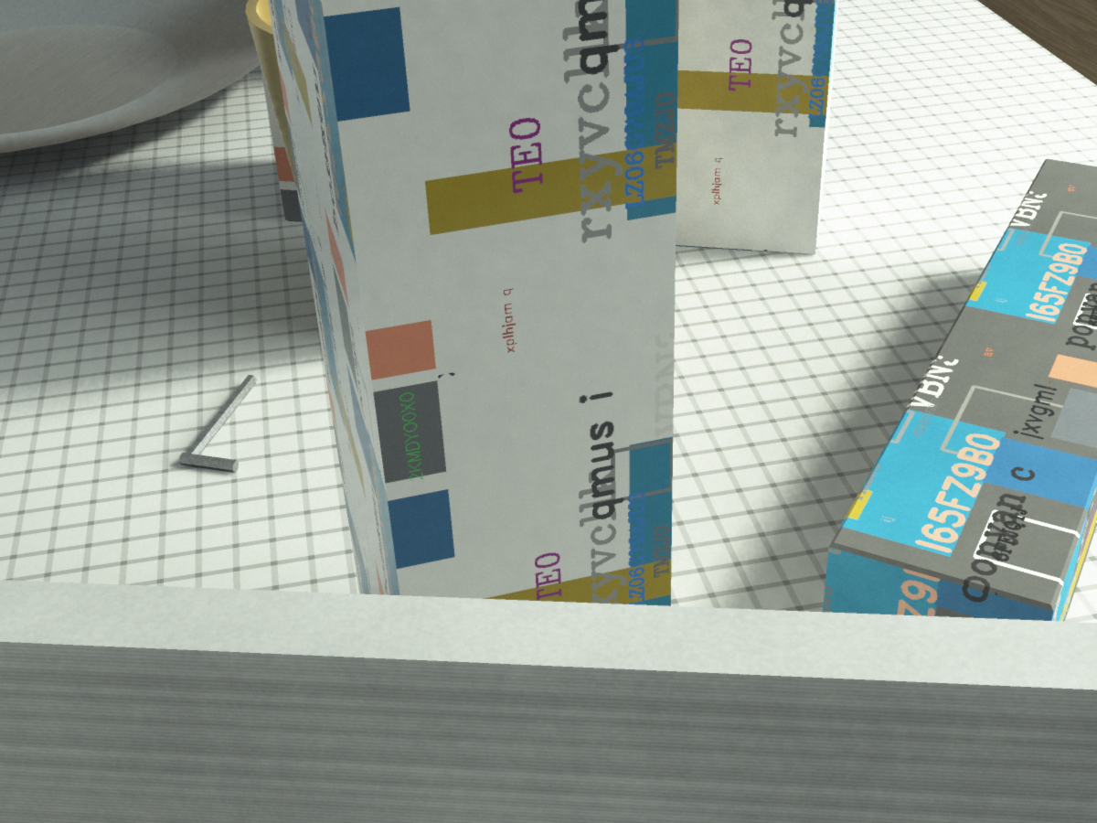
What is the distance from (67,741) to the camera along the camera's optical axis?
0.534 feet

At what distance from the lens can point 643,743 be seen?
6.03 inches

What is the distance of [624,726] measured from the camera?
0.152m

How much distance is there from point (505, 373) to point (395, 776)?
0.053m

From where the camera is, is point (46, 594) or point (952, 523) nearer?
point (46, 594)

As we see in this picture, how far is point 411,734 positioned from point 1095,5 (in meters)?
3.197

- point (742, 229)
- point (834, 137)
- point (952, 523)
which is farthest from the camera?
point (834, 137)

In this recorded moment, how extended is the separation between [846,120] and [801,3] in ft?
0.467

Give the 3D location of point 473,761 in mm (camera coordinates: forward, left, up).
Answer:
(158, 8, -39)

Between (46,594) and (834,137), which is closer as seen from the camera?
(46,594)

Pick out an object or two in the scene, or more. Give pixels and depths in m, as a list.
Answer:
- hex key (212, 430): 0.392 m

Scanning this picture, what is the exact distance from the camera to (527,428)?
0.618ft

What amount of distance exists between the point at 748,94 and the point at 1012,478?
0.597 feet

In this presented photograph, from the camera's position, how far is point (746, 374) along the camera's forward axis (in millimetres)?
410

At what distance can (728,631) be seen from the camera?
15.1 cm

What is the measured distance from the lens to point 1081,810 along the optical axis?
0.152 m

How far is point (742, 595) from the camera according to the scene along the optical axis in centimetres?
33.2

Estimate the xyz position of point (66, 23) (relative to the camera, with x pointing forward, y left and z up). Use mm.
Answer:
(676, 231, 186)
